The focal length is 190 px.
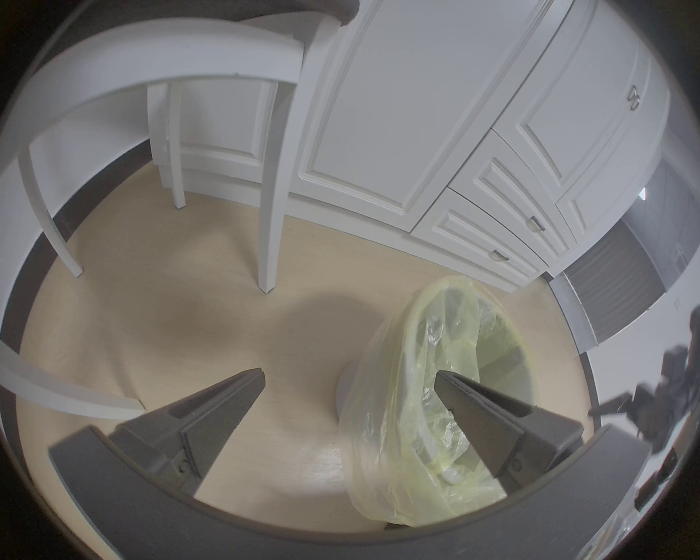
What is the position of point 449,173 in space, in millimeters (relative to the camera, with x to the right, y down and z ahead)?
(249, -268, 397)

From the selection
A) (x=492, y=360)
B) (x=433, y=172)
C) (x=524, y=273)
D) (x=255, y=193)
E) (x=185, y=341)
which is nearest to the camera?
(x=492, y=360)

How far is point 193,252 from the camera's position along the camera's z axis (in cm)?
34.8

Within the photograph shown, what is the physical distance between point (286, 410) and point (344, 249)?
41.6 centimetres

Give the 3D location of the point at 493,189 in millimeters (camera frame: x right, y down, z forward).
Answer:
(395, -254, 409)

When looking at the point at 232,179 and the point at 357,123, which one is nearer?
the point at 357,123

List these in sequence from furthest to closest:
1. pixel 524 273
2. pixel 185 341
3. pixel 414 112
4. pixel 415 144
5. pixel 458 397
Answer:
pixel 524 273 > pixel 415 144 > pixel 414 112 > pixel 185 341 > pixel 458 397

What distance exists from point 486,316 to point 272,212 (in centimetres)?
30.9

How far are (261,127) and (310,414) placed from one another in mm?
574

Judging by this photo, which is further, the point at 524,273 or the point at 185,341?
the point at 524,273

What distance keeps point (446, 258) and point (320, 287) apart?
492 mm

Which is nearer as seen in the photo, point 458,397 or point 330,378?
point 458,397

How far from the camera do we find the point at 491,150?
32.8cm

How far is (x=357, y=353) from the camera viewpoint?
1.225 feet

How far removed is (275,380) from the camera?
0.287 m

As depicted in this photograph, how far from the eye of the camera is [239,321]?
31.7 cm

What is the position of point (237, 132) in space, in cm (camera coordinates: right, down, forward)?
(-25.1, -33.4, 31.7)

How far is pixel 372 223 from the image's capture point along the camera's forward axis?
1.799 ft

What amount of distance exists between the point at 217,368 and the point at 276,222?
0.256 m

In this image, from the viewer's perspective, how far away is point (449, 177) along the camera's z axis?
1.332ft

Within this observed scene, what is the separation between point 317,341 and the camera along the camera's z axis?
358 millimetres

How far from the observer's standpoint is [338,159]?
39.0 centimetres

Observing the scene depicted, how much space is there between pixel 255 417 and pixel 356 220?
1.714ft
